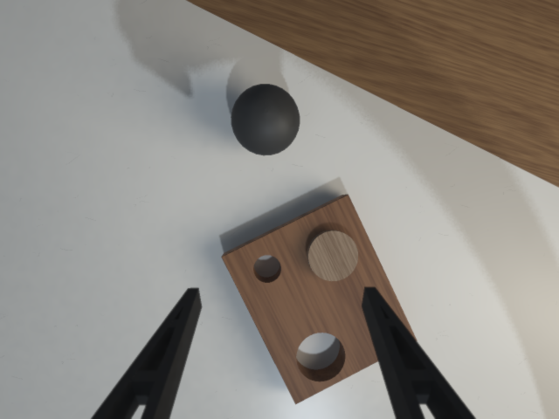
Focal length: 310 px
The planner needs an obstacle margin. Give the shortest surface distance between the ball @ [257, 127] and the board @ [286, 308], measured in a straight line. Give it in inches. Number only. 2
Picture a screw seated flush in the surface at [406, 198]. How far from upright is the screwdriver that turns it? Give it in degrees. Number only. 0
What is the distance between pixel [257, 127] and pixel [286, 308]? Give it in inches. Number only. 6
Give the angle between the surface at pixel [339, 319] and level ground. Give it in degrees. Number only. 0
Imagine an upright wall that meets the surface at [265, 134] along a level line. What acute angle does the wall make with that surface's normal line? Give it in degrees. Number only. 36
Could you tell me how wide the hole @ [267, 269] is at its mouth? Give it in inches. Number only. 1
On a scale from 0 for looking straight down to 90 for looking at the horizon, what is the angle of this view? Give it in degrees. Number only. 4
